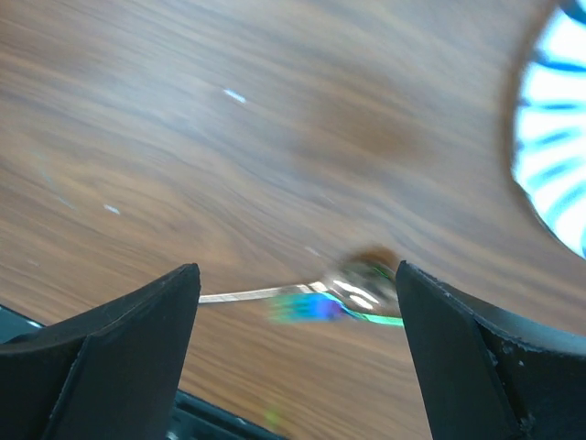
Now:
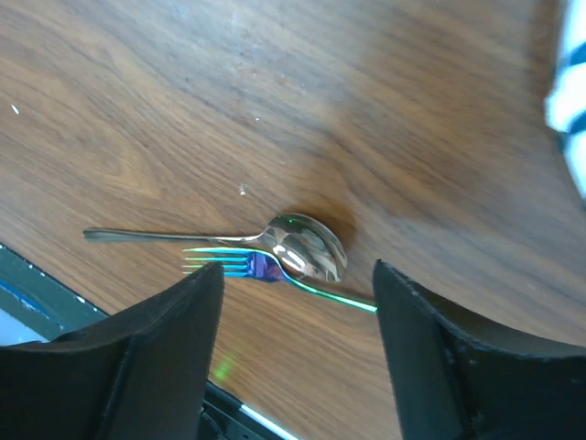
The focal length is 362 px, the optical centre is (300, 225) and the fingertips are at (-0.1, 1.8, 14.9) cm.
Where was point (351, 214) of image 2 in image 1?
[396, 257]
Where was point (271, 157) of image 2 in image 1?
[336, 223]
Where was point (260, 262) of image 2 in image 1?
[322, 304]
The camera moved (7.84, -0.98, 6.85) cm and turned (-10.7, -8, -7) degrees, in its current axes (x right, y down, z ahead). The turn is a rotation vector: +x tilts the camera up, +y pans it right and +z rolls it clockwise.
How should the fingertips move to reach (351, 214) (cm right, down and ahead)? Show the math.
Same point in image 1: (396, 257)
Lens distortion: small
Without the rotation = (396, 257) rotated by (10.7, 8, 7) degrees = (452, 204)
Disparity in x = 452 - 351 = 101 px
Pixels from centre = 452 - 300 = 152 px
Depth = (focal length * move right - pixels from centre * move ahead) / disparity = (362 * 7.84 - 152 * 6.85) / 101 = (2838.08 - 1041.2) / 101 = 1796.88 / 101 = 17.8 cm
Right of the camera = (x - centre x) * depth / focal length = (351 - 300) * 17.8 / 362 = 2.5 cm
Down from the camera = (y - centre y) * depth / focal length = (214 - 225) * 17.8 / 362 = -0.5 cm
From the fingertips = (right, down, depth) - fingertips = (2.5, -0.5, 17.8) - (-0.1, 1.8, 14.9) = (2.6, -2.3, 2.9) cm
Between the fingers? no
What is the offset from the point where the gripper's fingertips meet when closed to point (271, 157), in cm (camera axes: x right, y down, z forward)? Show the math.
Same point in image 1: (336, 223)
Lens distortion: small
Without the rotation = (336, 223) rotated by (10.7, 8, 7) degrees = (393, 162)
Disparity in x = 393 - 271 = 122 px
Pixels from centre = 393 - 300 = 93 px
Depth = (focal length * move right - pixels from centre * move ahead) / disparity = (362 * 7.84 - 93 * 6.85) / 122 = (2838.08 - 637.05) / 122 = 2201.03 / 122 = 18.0 cm
Right of the camera = (x - centre x) * depth / focal length = (271 - 300) * 18.0 / 362 = -1.4 cm
Down from the camera = (y - centre y) * depth / focal length = (157 - 225) * 18.0 / 362 = -3.4 cm
From the fingertips = (right, down, depth) - fingertips = (-1.4, -3.4, 18.0) - (-0.1, 1.8, 14.9) = (-1.3, -5.2, 3.1) cm
Between the fingers? no
